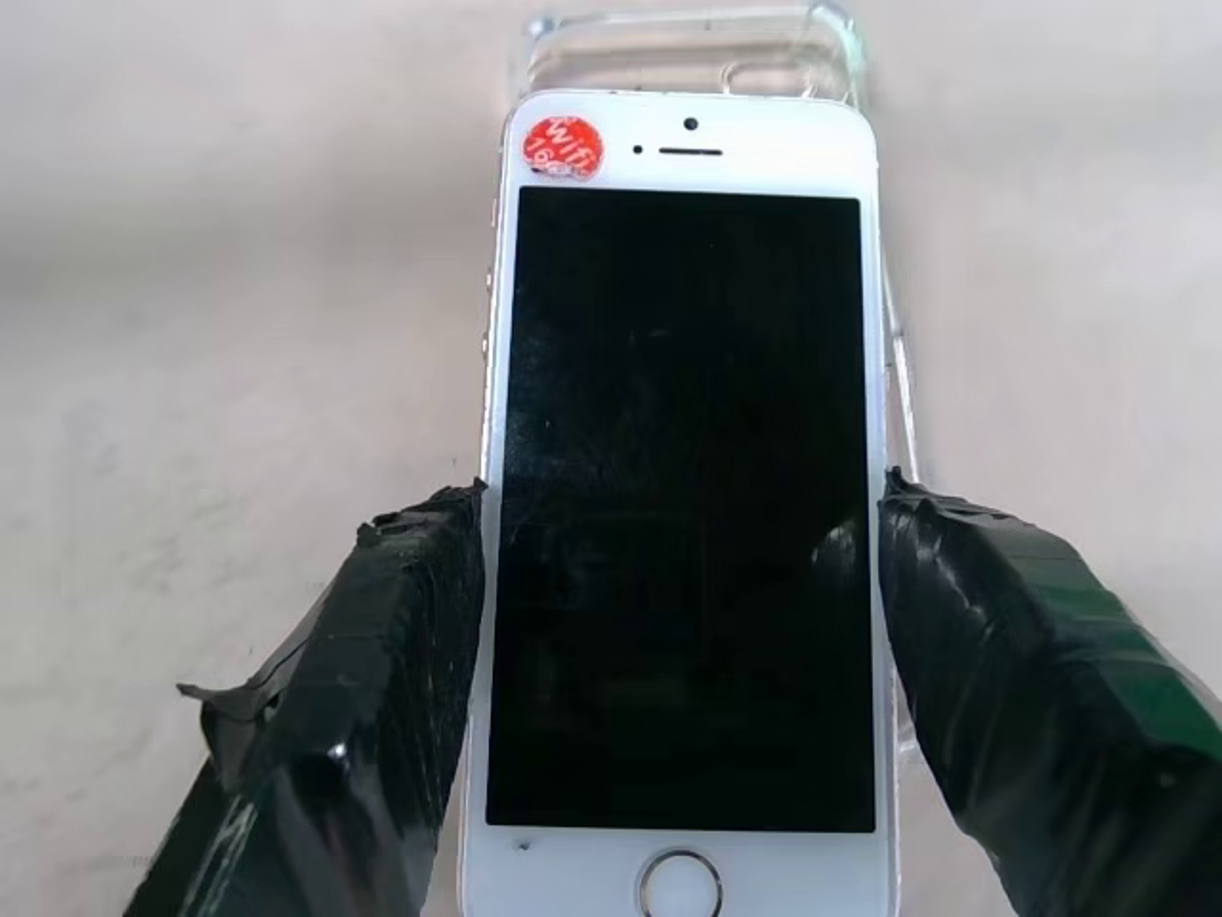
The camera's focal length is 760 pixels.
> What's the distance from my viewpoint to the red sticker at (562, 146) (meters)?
Approximately 0.111 meters.
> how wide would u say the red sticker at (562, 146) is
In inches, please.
Approximately 0.5 inches.
